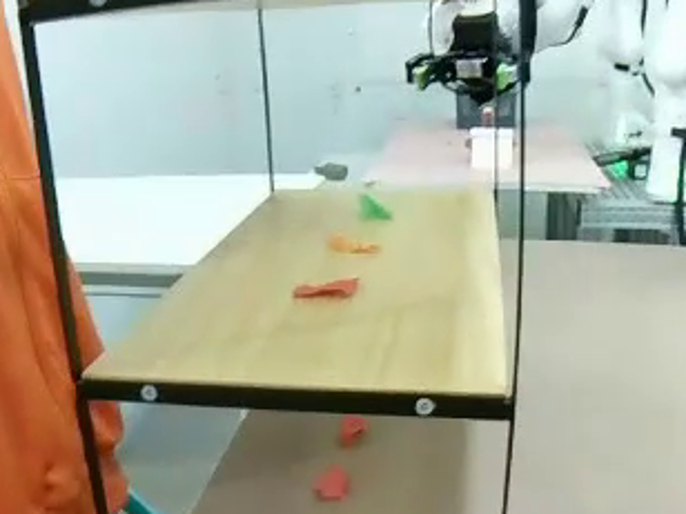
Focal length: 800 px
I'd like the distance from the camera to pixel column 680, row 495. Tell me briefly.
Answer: 52.5 cm or so.
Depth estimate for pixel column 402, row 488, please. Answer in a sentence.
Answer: I'd say 55.1 cm.
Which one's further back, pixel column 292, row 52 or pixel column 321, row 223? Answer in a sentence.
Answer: Pixel column 292, row 52 is further.
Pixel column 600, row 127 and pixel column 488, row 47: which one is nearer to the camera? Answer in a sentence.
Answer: Pixel column 488, row 47 is nearer.
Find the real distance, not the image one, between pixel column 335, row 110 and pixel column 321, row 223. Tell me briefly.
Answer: Best guess: 310.1 cm.
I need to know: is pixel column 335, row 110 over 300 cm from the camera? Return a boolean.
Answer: true
